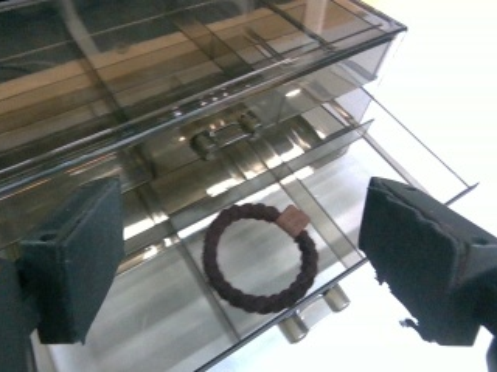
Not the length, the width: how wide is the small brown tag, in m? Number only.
0.014
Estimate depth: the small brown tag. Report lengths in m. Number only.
0.179
